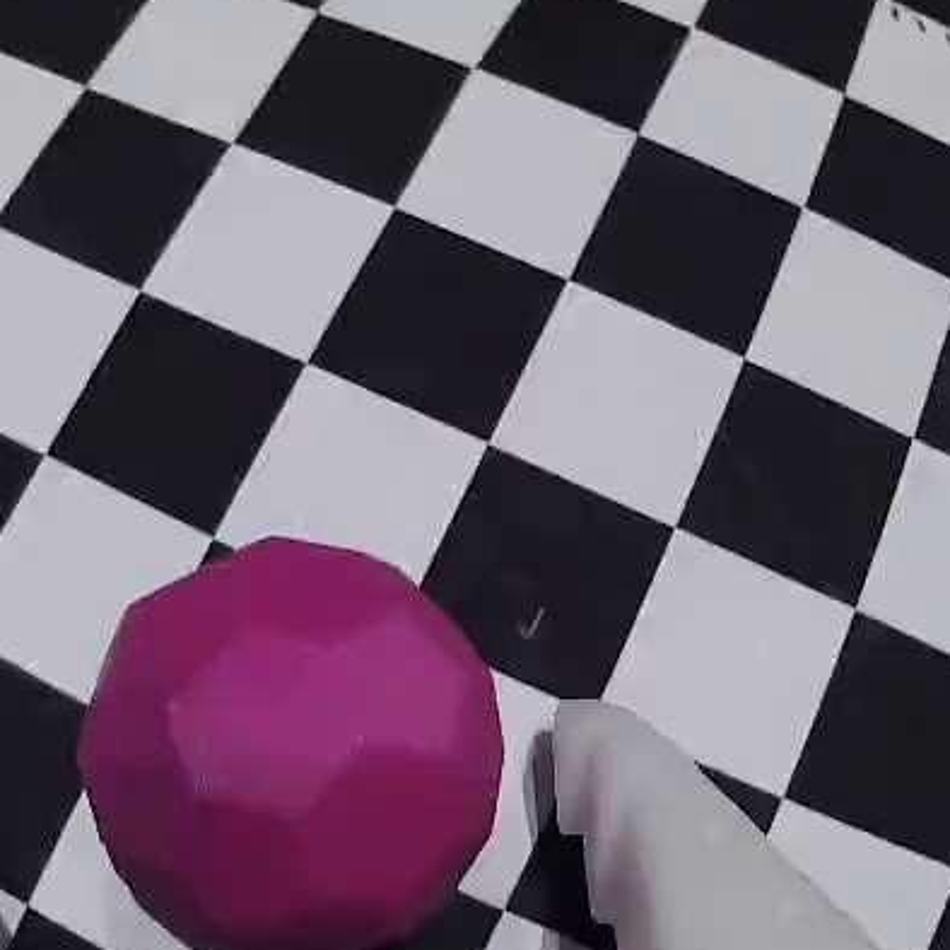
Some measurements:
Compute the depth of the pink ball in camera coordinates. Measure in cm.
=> Approx. 9.0 cm
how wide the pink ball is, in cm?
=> Approx. 3.2 cm
